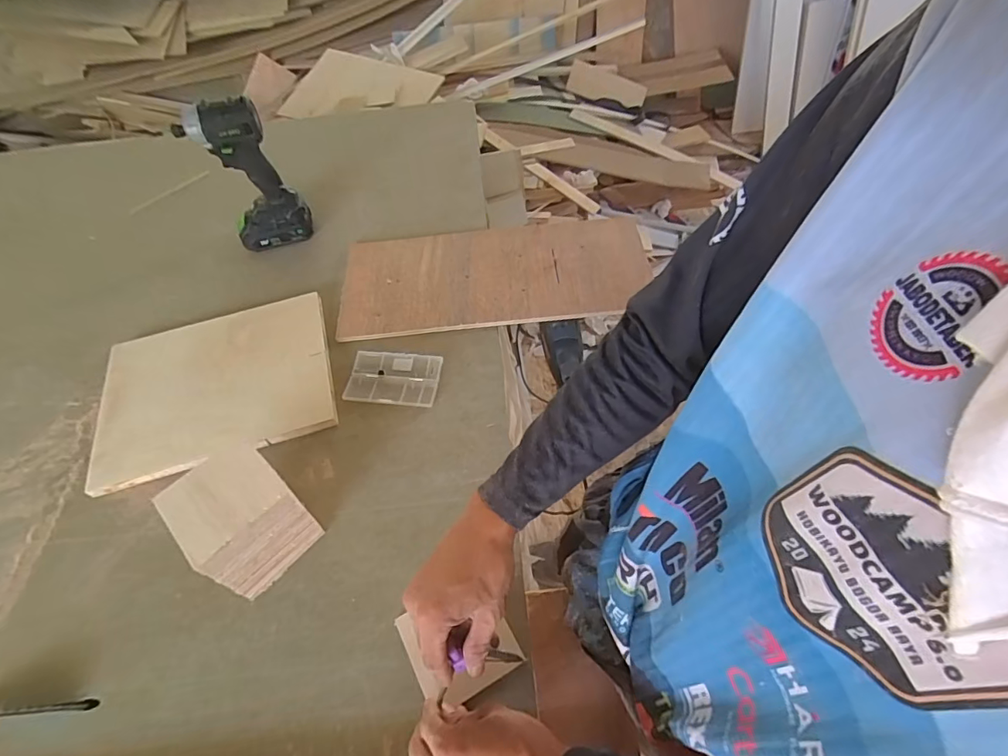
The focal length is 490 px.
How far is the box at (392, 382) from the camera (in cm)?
69.9
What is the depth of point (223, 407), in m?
0.697
